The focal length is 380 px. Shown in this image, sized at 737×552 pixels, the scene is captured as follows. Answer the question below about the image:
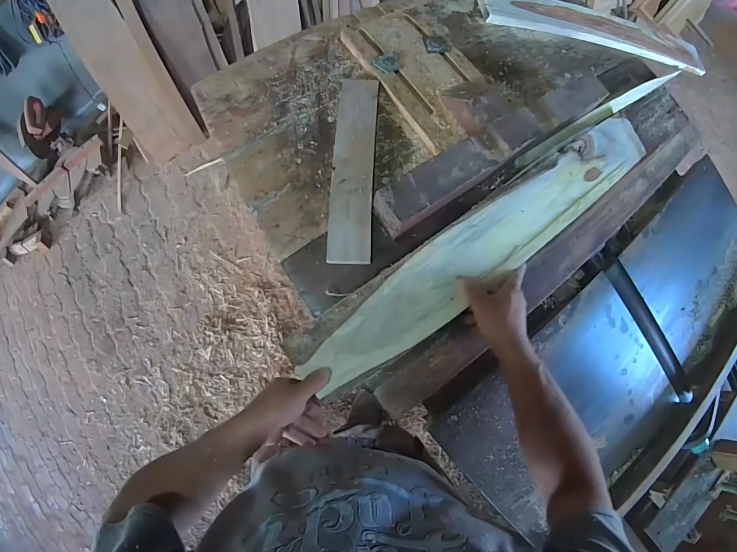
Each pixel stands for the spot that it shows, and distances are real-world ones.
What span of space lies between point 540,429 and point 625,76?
89.0cm

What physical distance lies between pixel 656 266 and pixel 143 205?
186.7 centimetres

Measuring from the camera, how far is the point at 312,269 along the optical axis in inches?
23.14

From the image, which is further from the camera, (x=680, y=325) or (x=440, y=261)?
(x=680, y=325)

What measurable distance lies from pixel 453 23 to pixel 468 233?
525 millimetres

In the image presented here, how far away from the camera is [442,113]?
628mm

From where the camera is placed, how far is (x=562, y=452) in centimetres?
39.2

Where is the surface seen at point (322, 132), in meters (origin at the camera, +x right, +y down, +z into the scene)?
(-0.086, -0.247, 0.634)

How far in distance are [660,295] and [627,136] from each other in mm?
363

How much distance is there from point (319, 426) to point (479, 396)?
0.860 ft

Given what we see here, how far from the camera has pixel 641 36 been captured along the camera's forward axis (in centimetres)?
74.4

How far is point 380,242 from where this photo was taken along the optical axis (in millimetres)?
598

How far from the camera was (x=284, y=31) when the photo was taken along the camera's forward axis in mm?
1362

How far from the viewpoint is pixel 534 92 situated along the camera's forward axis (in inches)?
26.73

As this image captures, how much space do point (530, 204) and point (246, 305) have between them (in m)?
1.127

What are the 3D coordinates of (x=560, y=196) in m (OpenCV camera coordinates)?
(0.336, -0.139, 0.602)

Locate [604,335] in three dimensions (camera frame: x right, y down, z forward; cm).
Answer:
(44.0, 12.3, 61.9)

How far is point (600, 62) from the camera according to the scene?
2.376ft

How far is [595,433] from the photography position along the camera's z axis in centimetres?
58.7
